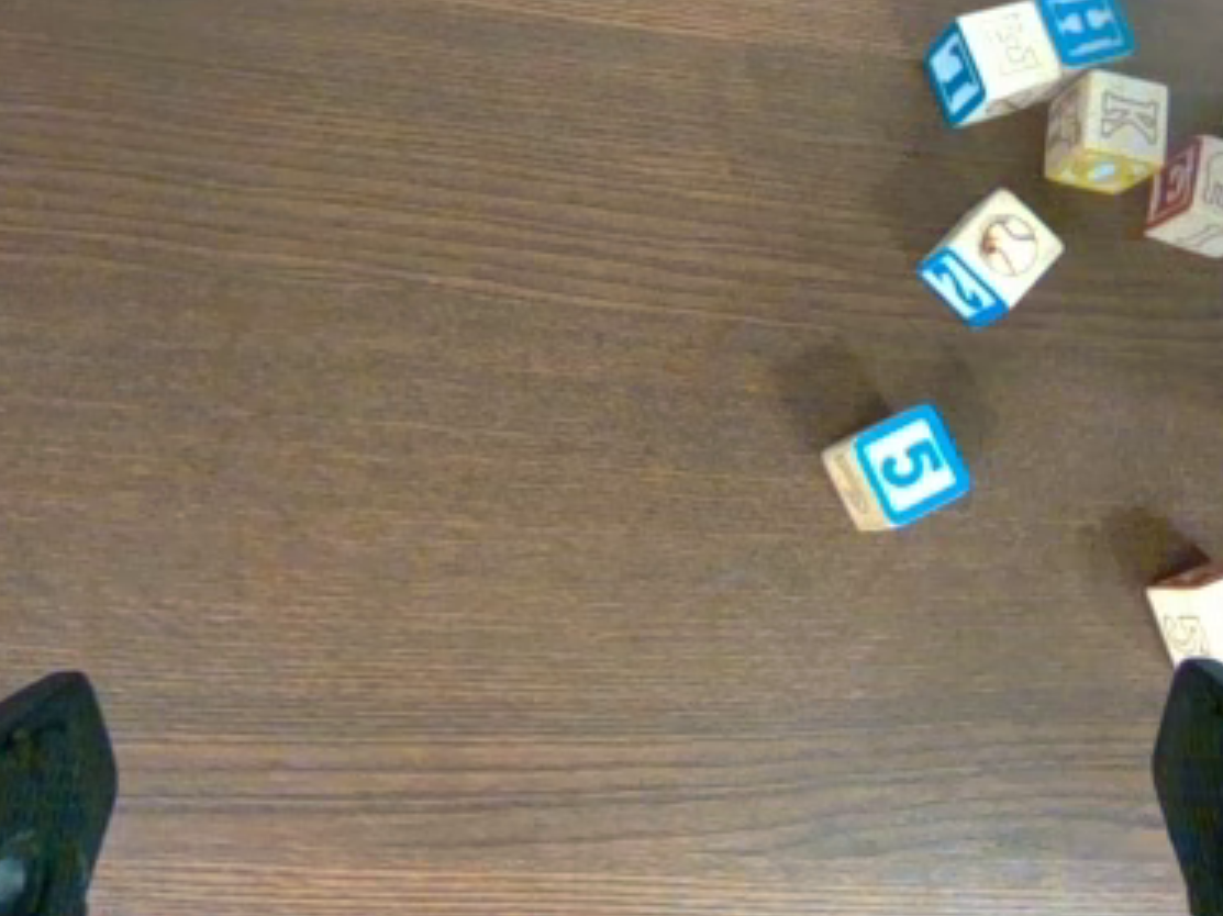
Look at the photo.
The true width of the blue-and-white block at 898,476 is 3.8 cm.
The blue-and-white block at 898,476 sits 33.1 cm from the camera.
